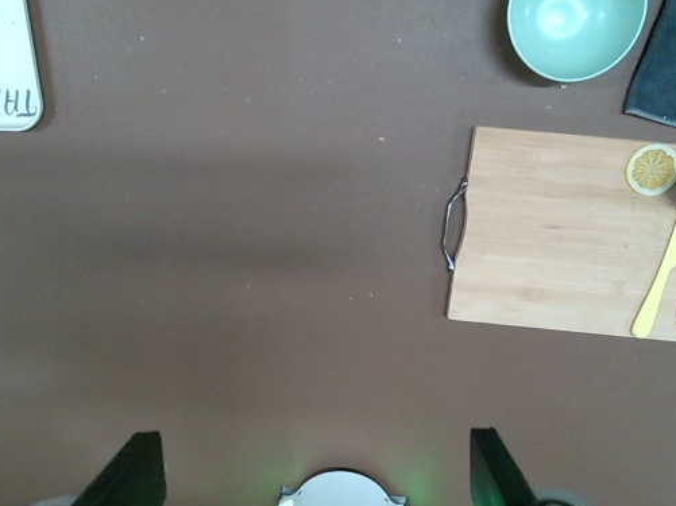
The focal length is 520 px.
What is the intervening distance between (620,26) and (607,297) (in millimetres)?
309

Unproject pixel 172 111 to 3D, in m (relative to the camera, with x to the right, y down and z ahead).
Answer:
(-0.194, -0.166, 0.614)

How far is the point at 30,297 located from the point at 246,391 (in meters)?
0.315

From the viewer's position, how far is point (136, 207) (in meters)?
0.655

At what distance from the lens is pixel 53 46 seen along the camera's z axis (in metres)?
0.603

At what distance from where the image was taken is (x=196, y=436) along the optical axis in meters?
0.755

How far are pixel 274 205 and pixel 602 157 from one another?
15.11 inches

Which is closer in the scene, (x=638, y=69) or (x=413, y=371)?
(x=638, y=69)

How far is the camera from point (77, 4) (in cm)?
58.7

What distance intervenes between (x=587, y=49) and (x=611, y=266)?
0.252m

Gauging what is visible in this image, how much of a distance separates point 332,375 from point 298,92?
1.204ft

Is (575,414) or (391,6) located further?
(575,414)

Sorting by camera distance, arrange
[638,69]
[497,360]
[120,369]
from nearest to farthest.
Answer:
[638,69], [497,360], [120,369]

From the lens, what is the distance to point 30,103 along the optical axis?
62.1cm

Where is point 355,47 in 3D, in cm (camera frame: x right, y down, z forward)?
(2.0, -22.8, 57.5)

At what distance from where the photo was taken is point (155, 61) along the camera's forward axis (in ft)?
1.963

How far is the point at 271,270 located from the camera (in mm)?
665

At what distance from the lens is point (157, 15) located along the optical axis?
583 millimetres

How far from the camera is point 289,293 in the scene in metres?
0.673

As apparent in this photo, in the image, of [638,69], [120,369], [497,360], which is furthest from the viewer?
[120,369]

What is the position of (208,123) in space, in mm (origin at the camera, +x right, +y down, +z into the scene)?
(-152, -152, 615)

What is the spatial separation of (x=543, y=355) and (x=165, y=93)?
1.863 ft

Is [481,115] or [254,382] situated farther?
[254,382]
